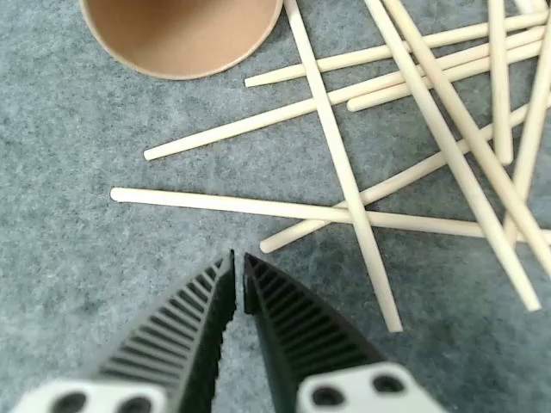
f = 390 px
I'd like the distance from the camera to pixel x=472, y=276. Use cm. No need to be exact. Leave out the unit. 14
Which has the larger distance to the camera, pixel x=7, y=55 or pixel x=1, y=326? pixel x=7, y=55
what is distance of pixel x=361, y=39 to the camera
Use cm. No need to be exact. Leave out the unit. 17
